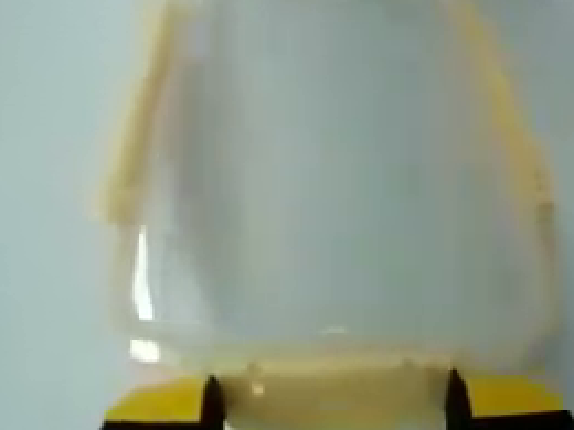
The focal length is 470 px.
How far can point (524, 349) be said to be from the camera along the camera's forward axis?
168mm

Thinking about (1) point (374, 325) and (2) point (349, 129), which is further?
(2) point (349, 129)

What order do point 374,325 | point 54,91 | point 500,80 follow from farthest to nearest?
point 54,91 > point 500,80 > point 374,325

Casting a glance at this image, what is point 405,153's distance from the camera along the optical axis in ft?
0.648

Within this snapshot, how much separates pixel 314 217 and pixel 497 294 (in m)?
0.083

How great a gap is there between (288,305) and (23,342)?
128mm

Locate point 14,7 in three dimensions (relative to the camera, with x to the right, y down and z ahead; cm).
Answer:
(-19.0, -13.3, 25.5)

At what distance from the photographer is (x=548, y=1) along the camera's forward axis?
0.704 feet

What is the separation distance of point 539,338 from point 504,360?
18mm

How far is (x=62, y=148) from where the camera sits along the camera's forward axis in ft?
0.711

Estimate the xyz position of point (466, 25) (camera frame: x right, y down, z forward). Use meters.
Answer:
(0.093, -0.097, 0.214)

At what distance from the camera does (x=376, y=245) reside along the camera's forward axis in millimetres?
188

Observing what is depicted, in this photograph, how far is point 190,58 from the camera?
22.4 cm

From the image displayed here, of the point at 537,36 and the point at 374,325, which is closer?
the point at 374,325

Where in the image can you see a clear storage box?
[327,164]

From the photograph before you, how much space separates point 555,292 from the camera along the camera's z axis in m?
0.173

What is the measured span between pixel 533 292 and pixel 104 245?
0.187 metres

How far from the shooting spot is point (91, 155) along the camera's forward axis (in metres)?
0.214
